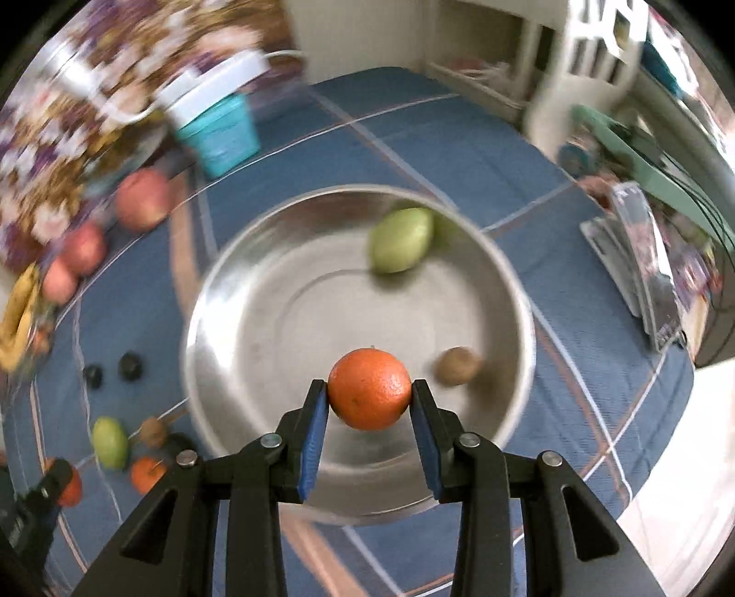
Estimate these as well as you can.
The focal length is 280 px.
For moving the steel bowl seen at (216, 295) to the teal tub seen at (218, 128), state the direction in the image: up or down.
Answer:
up
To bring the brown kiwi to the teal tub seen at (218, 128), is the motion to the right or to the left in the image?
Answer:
left
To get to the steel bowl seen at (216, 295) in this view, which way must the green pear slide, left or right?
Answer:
left
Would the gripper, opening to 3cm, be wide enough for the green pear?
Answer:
no
